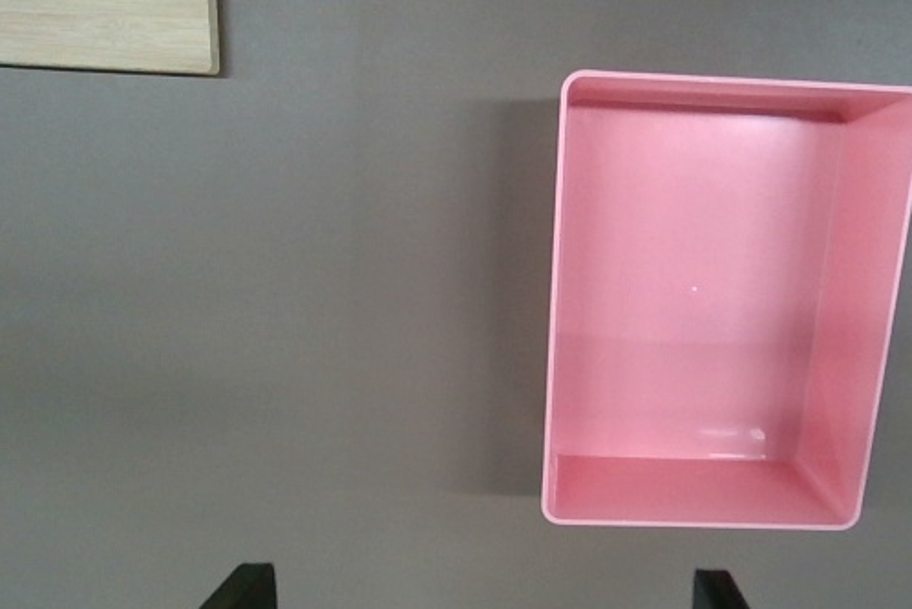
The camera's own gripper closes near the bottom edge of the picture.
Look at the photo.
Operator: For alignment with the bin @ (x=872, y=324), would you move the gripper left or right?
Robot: Right.
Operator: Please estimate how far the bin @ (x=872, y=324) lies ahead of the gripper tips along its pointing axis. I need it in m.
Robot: 0.351 metres.
